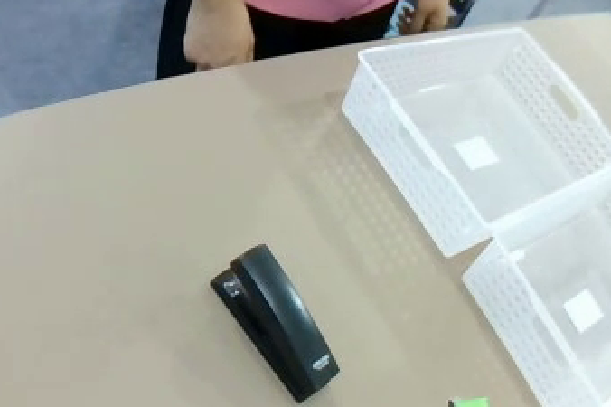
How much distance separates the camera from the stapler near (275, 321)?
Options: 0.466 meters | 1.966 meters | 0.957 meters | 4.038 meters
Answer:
0.466 meters
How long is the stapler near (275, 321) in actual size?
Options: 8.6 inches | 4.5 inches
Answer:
4.5 inches
